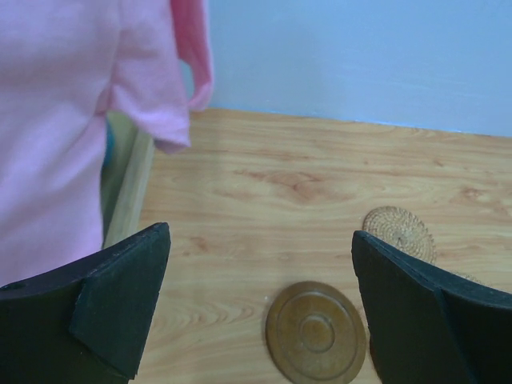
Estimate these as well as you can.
[request] How far would my fingertips travel in a straight line to get to the woven coaster near (394, 224) in centimetres? Format: JSON
[reply] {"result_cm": 35.3}
